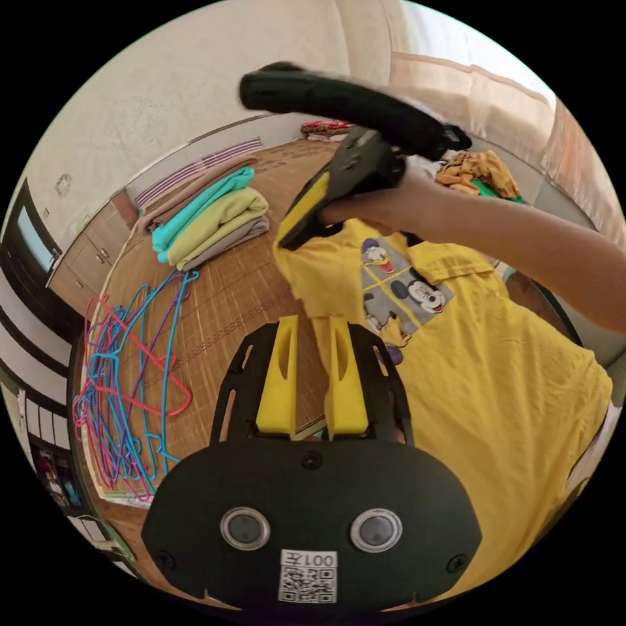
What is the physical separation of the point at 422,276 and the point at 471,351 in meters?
0.132

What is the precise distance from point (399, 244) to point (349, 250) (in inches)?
3.64

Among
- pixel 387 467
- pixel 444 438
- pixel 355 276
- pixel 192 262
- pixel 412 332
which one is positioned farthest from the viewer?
pixel 192 262

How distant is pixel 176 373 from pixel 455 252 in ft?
1.611

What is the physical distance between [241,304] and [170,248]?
0.690 feet

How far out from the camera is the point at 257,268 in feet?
1.044

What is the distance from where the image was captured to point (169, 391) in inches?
8.45

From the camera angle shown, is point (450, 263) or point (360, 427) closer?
point (360, 427)

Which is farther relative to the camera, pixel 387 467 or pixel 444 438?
pixel 444 438

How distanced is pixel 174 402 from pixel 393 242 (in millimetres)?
443

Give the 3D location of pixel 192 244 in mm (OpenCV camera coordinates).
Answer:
(-248, -146, 306)

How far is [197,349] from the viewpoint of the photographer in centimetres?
24.7

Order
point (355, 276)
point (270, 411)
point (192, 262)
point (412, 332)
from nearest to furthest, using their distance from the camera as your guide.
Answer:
point (270, 411) < point (412, 332) < point (355, 276) < point (192, 262)

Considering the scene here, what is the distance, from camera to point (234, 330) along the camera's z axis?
255 millimetres

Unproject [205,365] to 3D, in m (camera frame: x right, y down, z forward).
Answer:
(-0.160, 0.069, 0.233)

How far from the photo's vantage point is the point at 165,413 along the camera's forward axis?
18.3 cm

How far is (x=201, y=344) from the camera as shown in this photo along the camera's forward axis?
0.251 m

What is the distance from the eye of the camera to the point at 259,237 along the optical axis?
375mm

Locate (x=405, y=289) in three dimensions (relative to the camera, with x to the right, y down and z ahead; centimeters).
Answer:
(13.1, -4.1, 24.7)

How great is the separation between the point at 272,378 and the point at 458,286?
0.948ft

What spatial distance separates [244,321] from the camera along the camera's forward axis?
0.262m

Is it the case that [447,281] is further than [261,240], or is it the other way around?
[261,240]

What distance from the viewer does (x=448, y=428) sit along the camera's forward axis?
145 mm
